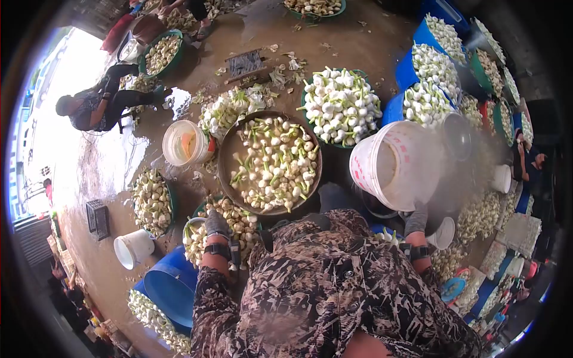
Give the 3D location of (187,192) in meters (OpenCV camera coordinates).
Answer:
(-0.793, 0.078, 1.304)

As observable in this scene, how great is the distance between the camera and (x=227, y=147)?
3.644 feet

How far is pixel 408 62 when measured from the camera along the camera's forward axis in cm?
92.3

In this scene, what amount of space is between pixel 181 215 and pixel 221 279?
3.965ft

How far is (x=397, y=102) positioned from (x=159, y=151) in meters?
1.855

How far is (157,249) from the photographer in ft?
4.765

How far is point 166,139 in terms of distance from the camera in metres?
0.987

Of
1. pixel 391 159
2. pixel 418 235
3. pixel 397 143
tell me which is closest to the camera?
pixel 418 235

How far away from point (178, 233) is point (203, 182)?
0.527m

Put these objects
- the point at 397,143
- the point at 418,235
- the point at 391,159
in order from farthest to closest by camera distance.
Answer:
the point at 391,159, the point at 397,143, the point at 418,235

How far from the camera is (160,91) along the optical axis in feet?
3.907

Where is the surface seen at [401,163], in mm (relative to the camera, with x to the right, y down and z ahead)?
(457, -78, 637)

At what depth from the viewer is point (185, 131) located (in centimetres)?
118.1

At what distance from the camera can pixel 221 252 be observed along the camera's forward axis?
1.431 ft

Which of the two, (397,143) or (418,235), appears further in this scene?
(397,143)

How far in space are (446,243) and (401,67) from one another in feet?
5.102

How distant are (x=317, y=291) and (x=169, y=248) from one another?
1754 mm

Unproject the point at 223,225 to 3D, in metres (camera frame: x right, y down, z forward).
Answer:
(-0.196, 0.131, 0.528)

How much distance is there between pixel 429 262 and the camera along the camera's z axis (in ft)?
1.100

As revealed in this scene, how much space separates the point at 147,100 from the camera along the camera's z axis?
48.79 inches

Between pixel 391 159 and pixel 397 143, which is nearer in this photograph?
pixel 397 143

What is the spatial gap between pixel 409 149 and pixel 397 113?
1.257 feet
